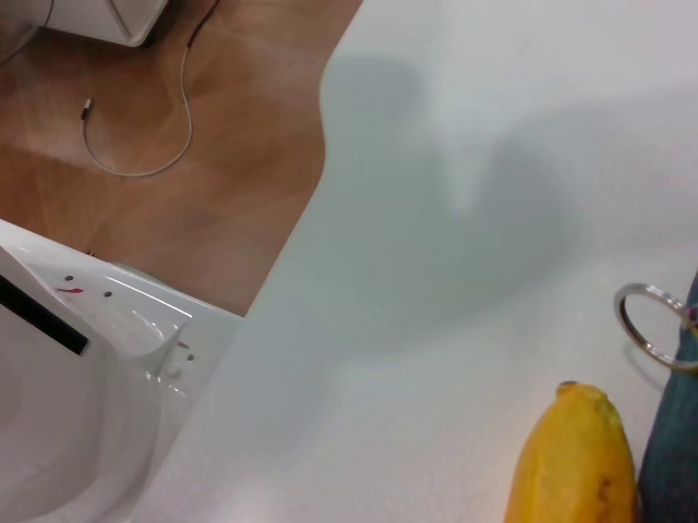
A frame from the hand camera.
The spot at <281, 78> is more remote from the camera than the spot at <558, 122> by 114.7 centimeters.
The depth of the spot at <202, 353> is 82.7 centimeters.
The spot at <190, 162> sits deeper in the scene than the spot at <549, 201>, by 109.5 centimeters.
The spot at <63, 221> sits 134.6 centimeters from the camera.
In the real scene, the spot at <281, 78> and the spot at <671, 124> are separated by 123.6 centimeters, point to point.
